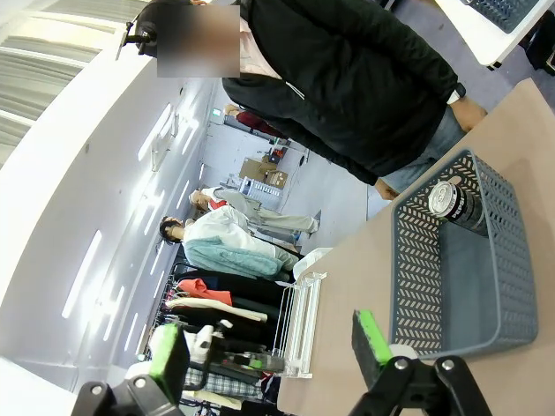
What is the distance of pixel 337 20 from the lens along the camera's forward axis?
636 millimetres

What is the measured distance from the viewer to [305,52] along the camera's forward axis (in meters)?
0.682

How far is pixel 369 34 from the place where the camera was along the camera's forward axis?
0.644 meters

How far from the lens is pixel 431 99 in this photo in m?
0.735

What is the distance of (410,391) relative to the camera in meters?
0.084

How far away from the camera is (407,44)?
0.646 m

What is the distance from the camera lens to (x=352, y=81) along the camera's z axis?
2.343ft

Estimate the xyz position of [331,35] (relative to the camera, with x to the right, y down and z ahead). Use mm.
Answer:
(126, -402, 671)

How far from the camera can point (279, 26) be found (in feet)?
2.152

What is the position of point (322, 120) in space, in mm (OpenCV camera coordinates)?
(117, -228, 810)

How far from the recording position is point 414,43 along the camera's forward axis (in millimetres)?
646

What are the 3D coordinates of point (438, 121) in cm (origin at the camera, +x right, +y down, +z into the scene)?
(42.4, -23.1, 75.9)
